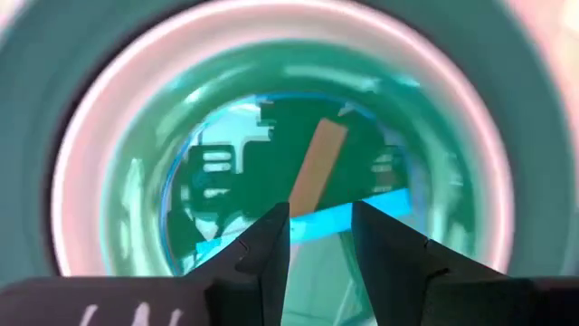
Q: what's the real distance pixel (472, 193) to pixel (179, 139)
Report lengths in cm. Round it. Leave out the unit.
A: 13
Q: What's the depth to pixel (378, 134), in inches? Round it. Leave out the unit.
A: 5
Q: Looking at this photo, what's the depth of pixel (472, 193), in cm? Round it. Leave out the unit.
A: 12
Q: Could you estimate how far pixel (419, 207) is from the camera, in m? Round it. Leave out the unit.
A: 0.13
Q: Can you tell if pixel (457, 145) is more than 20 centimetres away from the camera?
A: No.
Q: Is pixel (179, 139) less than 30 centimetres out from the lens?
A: Yes.
